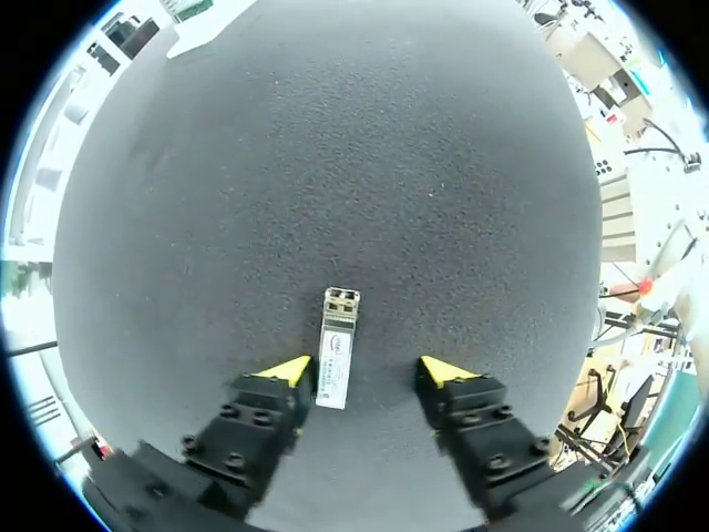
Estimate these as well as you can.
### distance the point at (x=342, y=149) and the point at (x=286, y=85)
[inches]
2.5

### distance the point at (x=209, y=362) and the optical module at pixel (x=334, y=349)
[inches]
2.7

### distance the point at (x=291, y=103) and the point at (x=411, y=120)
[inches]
2.6

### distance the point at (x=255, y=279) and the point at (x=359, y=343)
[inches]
2.1

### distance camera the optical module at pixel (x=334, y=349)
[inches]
3.6

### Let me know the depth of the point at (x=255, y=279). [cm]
9.8

